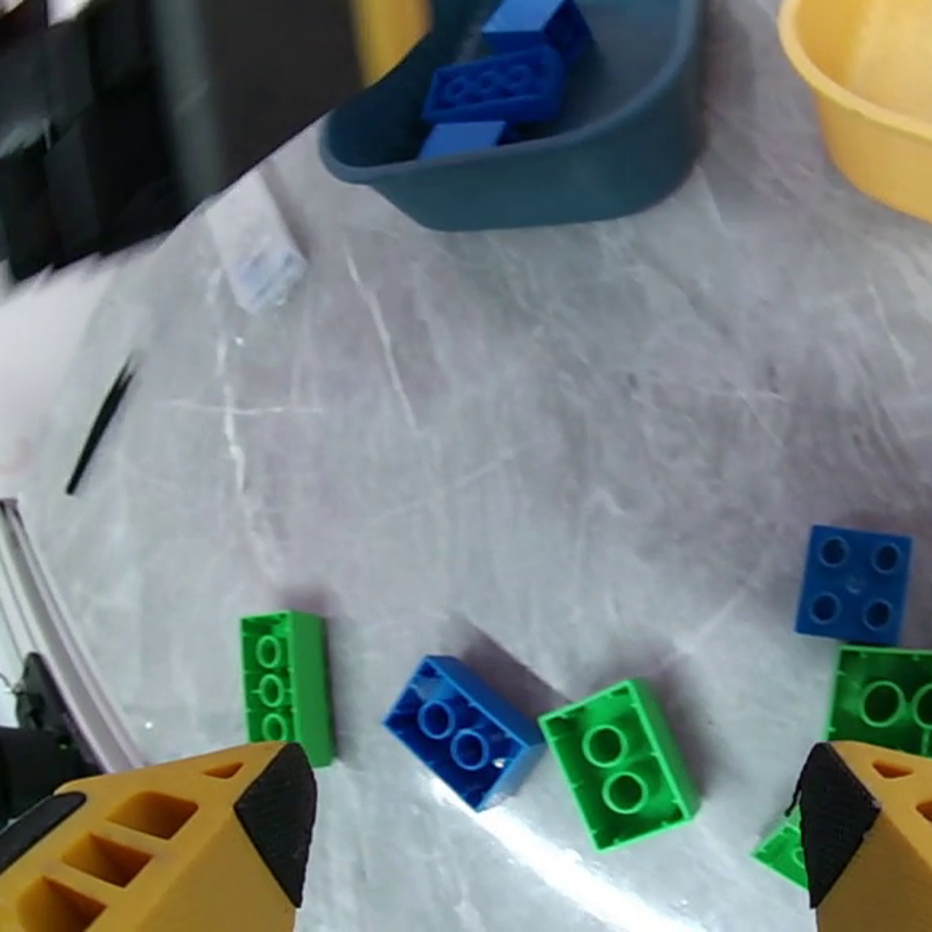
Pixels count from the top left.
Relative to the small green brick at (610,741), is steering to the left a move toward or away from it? away from
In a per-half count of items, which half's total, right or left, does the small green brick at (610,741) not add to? left
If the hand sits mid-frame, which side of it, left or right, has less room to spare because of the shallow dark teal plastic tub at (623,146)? right
